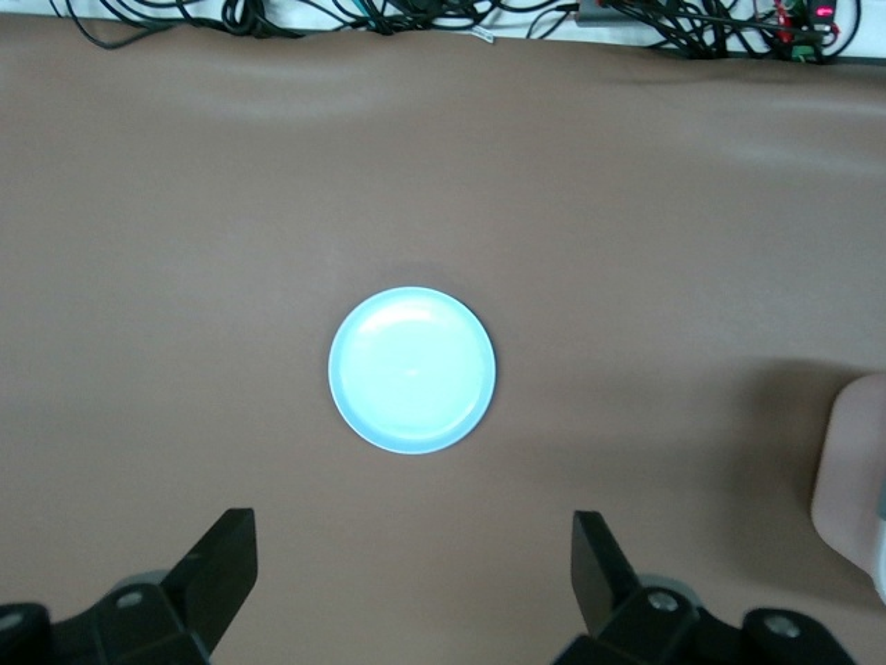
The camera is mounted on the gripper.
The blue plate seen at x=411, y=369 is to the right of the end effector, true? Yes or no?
no
